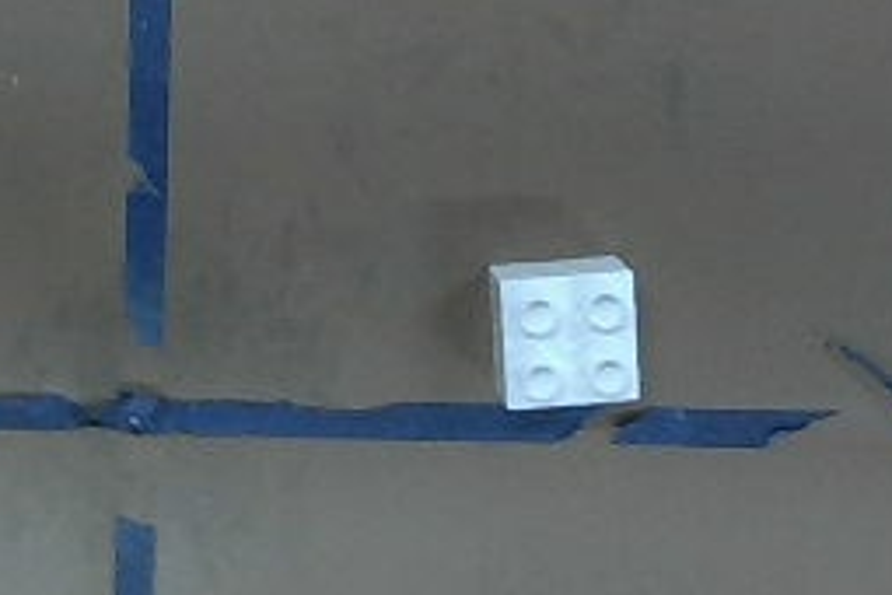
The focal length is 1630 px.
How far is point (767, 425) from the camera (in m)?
0.410
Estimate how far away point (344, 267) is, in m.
0.402
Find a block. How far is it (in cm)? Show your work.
Pixel: (568, 320)
Edges: (561, 259), (572, 402)
Span in pixels = sqrt((572 - 561)**2 + (402 - 259)**2) = 143 px
True span ~ 3.4 cm
Distance from the camera = focal length * true span / span in pixels = 1630 * 3.4 / 143 = 38.8 cm
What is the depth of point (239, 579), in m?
0.415
